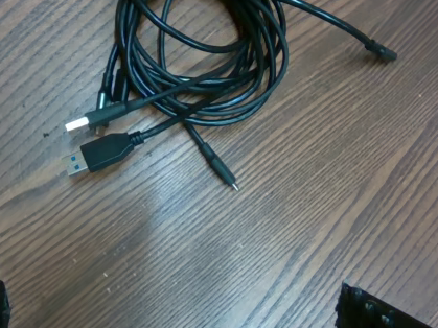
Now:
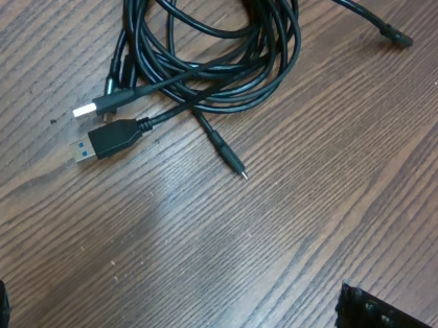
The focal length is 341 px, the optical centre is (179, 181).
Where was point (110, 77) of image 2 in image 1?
[102, 91]
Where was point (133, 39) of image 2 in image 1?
[125, 53]
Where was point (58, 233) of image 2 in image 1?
[50, 245]
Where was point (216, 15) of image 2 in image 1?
[206, 30]
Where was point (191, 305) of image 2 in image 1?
[184, 316]
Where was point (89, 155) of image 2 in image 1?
[81, 168]
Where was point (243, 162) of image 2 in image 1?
[233, 174]
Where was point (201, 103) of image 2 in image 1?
[192, 117]
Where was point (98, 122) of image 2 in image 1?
[91, 135]
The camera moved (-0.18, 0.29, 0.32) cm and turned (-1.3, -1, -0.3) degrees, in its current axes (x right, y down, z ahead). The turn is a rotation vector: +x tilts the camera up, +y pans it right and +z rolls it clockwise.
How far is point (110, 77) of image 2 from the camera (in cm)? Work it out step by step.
Match in image 1: (102, 91)
Lens distortion: small
Corrected for the turn = (102, 91) rotated by (1.3, 1, 0.3) degrees = (108, 83)
Parallax in y = 83 − 77 = 6 px, too small to triangulate
Depth by eye ≈ 22.5 cm
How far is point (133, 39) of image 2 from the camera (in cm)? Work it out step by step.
Match in image 1: (125, 53)
Lens distortion: small
Corrected for the turn = (125, 53) rotated by (1.3, 1, 0.3) degrees = (131, 44)
Parallax in y = 44 − 39 = 5 px, too small to triangulate
Depth by eye ≈ 21.3 cm
